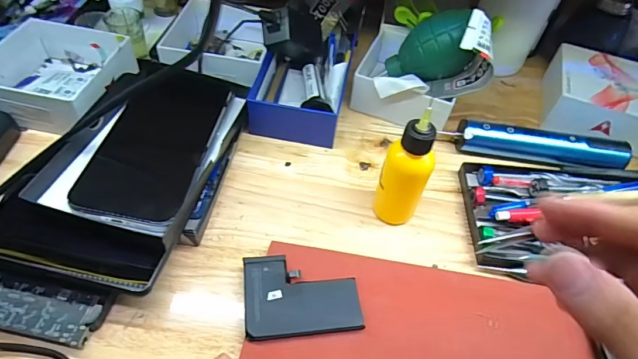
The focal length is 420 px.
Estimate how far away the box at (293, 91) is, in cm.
42.5
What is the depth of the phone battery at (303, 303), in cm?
28.5
